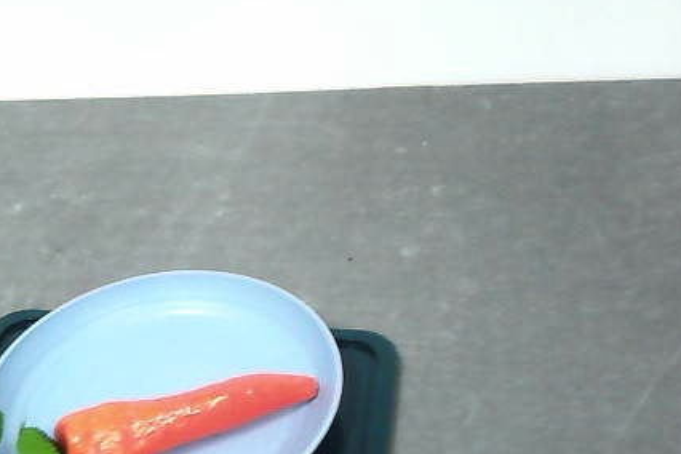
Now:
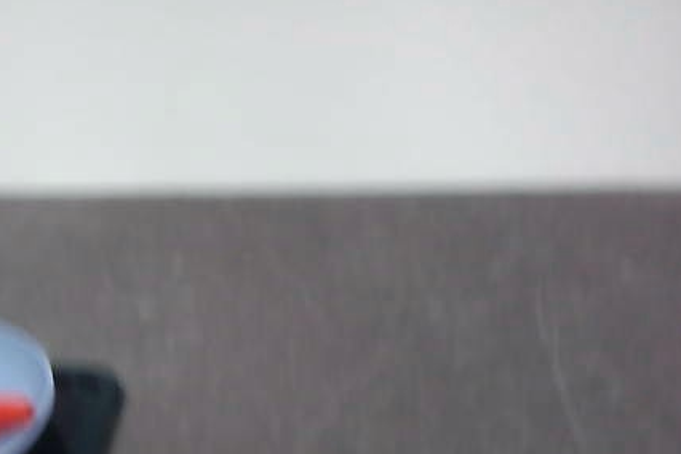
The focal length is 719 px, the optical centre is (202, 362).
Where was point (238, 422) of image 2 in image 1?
[534, 405]
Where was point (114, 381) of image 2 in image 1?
[390, 348]
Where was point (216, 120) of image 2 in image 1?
[480, 2]
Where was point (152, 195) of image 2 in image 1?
[396, 94]
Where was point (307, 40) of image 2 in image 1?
out of view
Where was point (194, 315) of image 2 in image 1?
[465, 261]
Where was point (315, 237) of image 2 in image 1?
[600, 150]
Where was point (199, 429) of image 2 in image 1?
[489, 411]
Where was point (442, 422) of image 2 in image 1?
out of view
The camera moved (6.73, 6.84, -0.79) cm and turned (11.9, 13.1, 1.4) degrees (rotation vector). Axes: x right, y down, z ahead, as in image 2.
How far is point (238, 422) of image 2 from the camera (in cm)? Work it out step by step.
In image 1: (534, 405)
Lens distortion: small
Corrected for the turn = (534, 405) rotated by (-11.9, -13.1, -1.4) degrees = (360, 545)
Shift in y = 545 - 422 = 123 px
Pixels from centre = 545 - 362 = 183 px
Depth = (focal length * move down - pixels from centre * move ahead) / shift = (719 * 6.84 - 183 * (-0.79)) / 123 = (4917.96 - (-144.57)) / 123 = 5062.53 / 123 = 41.2 cm
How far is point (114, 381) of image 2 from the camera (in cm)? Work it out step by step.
In image 1: (390, 348)
Lens distortion: small
Corrected for the turn = (390, 348) rotated by (-11.9, -13.1, -1.4) degrees = (224, 495)
Shift in y = 495 - 381 = 114 px
Pixels from centre = 495 - 362 = 133 px
Depth = (focal length * move down - pixels from centre * move ahead) / shift = (719 * 6.84 - 133 * (-0.79)) / 114 = (4917.96 - (-105.07)) / 114 = 5023.03 / 114 = 44.1 cm
